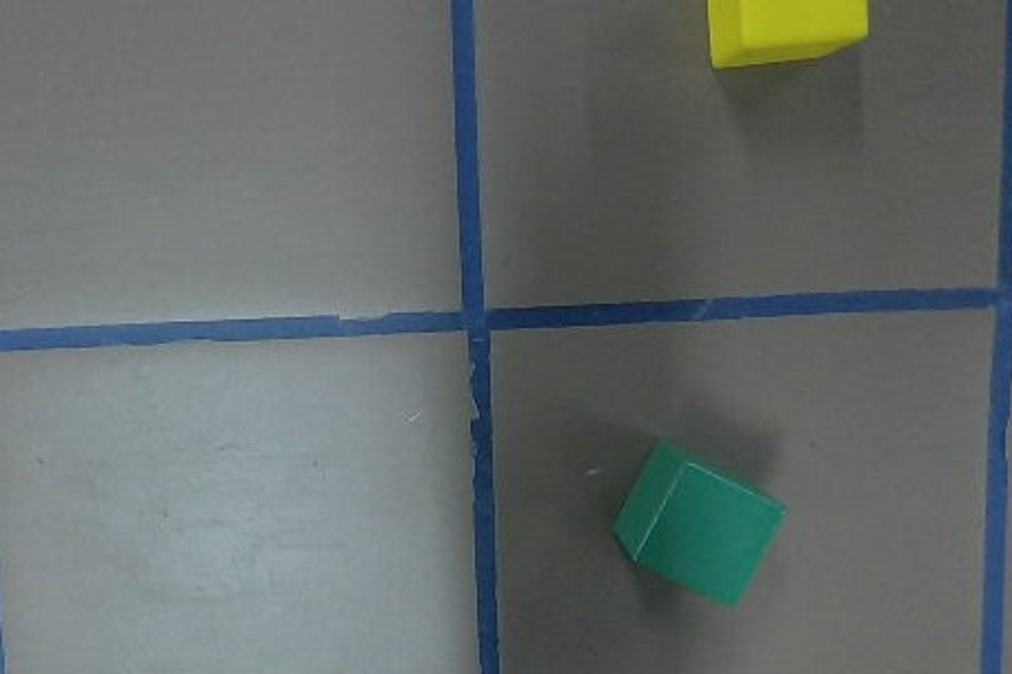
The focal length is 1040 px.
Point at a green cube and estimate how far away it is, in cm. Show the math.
Pixel: (697, 526)
Edges: (633, 492), (759, 557)
Span in the image = √((759 − 633)² + (557 − 492)²) = 142 px
True span ≈ 6.0 cm
Depth = focal length × true span / span in the image = 1040 × 6.0 / 142 = 43.9 cm
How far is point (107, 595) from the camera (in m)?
0.506
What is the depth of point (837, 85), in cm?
45.9
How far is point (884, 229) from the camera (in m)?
0.469
